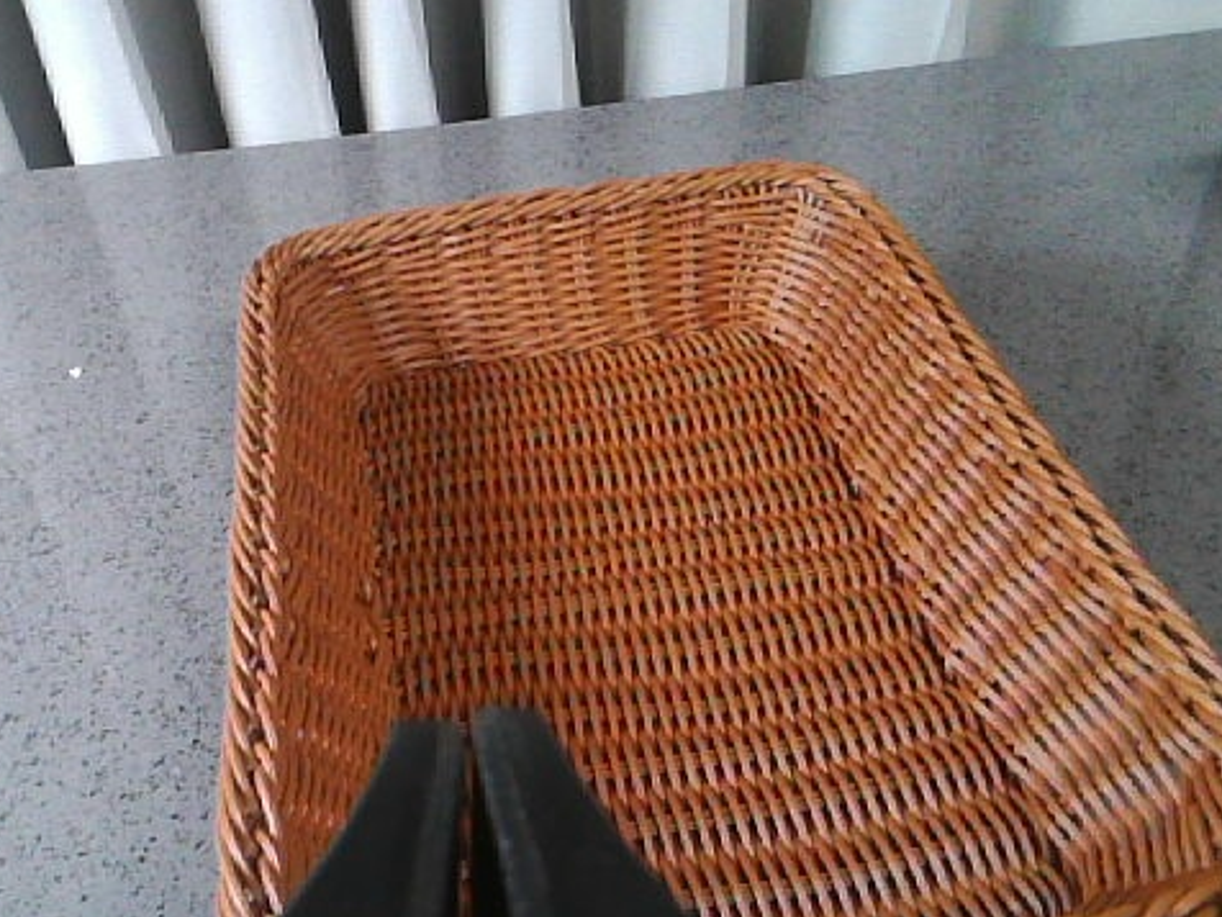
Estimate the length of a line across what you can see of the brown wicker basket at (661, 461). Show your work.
Real span ≈ 24.9 cm
Edges: (233, 569), (1182, 612)
Span in pixels = sqrt((1182 - 233)^2 + (612 - 569)^2) = 950 px
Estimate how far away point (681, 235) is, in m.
0.504
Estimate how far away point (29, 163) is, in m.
0.716
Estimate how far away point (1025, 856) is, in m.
0.327
